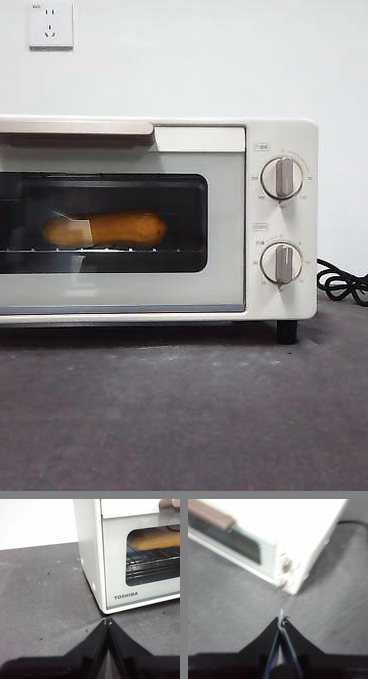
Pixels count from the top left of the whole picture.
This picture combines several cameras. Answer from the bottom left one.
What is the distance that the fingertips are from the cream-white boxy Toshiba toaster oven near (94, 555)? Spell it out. Six inches.
